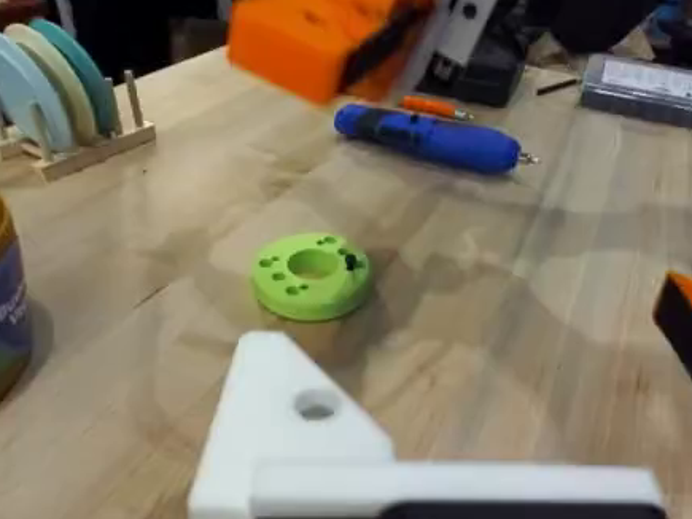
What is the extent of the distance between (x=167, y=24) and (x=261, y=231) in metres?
2.327

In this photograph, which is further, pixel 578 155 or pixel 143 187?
pixel 578 155

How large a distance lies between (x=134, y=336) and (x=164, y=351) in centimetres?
2.6

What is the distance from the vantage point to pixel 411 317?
421 millimetres

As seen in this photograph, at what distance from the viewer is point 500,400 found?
14.21 inches

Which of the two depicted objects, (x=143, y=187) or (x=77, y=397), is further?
(x=143, y=187)

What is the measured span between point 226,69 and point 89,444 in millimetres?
620

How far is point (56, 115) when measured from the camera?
53.5 centimetres

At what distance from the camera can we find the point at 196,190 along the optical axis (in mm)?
556

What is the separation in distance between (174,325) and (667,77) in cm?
78.7

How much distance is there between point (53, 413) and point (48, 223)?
21.1cm

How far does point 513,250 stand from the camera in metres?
0.496

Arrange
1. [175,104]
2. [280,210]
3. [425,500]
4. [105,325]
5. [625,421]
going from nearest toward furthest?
[425,500], [625,421], [105,325], [280,210], [175,104]

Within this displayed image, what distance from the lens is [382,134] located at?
2.060 feet

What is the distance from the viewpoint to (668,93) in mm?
762

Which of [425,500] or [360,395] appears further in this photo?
[360,395]

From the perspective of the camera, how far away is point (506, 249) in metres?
0.498

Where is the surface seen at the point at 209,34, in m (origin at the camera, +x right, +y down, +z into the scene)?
(-0.529, -0.878, 2.313)

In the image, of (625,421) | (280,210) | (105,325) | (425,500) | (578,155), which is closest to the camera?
(425,500)

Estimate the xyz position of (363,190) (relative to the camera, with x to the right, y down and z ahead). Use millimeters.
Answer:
(18, -68, 570)

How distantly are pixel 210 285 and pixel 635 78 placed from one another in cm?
69.1

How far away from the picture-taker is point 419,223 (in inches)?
20.70

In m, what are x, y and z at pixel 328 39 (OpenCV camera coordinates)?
(-0.005, -0.072, 0.190)
